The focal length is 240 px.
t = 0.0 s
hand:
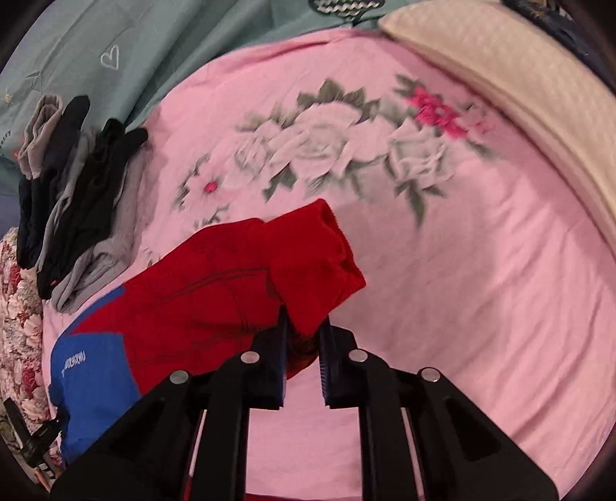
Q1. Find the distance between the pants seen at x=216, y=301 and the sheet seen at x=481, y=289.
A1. Approximately 191mm

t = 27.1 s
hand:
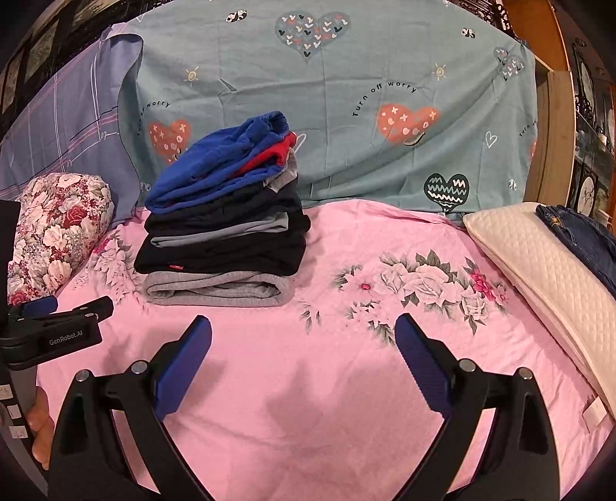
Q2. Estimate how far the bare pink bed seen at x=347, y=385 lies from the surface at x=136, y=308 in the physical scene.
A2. Approximately 350mm

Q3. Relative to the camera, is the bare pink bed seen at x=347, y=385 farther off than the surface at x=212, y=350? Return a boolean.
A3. False

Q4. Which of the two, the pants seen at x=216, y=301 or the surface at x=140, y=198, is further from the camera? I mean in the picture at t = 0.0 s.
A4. The surface at x=140, y=198

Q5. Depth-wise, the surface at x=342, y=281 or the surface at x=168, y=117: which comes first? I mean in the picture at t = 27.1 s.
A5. The surface at x=342, y=281

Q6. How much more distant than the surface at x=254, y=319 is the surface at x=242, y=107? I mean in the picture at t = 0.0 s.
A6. Approximately 100mm

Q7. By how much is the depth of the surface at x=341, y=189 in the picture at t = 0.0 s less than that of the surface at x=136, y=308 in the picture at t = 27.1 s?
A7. 135mm

